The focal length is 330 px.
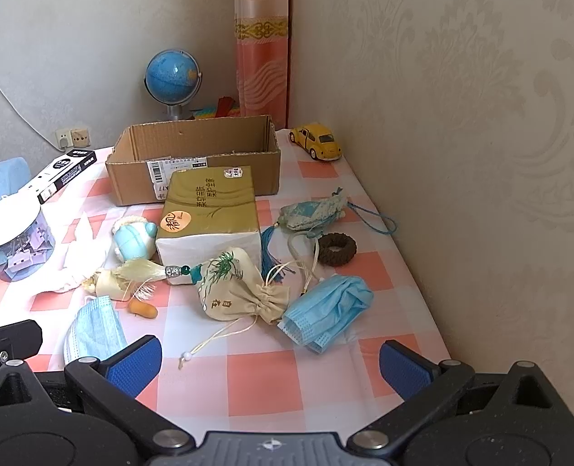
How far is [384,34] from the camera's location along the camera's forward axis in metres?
0.367

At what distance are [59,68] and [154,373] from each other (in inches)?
60.34

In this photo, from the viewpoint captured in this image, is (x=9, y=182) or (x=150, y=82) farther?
(x=150, y=82)

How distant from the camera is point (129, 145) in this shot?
487 mm

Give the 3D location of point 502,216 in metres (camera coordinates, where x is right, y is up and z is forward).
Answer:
(0.163, 0.016, 0.220)

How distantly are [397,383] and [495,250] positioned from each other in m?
0.174

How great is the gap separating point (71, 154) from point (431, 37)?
60.6 centimetres

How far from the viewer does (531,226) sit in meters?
0.189

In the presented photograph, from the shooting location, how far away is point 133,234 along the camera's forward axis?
0.320 metres

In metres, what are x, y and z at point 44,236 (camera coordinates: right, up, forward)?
(-0.297, 0.002, 0.340)

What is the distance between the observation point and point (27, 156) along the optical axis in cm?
126.3

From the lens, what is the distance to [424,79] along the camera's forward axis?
0.992 feet

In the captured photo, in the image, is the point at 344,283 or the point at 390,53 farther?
the point at 390,53

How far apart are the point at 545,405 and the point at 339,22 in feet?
2.014

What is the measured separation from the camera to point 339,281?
0.282 metres

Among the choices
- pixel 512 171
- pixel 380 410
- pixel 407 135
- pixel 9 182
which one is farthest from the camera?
pixel 9 182

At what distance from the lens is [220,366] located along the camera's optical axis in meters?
0.254

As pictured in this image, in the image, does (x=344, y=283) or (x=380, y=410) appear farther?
(x=344, y=283)

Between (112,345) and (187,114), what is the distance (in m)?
1.187

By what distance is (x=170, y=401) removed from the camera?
0.739 feet

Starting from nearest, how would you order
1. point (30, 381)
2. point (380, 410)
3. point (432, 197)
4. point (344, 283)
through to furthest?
point (30, 381) < point (380, 410) < point (344, 283) < point (432, 197)

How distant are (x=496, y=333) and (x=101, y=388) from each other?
266 millimetres

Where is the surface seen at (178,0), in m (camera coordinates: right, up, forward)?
(-0.404, 0.925, 1.051)
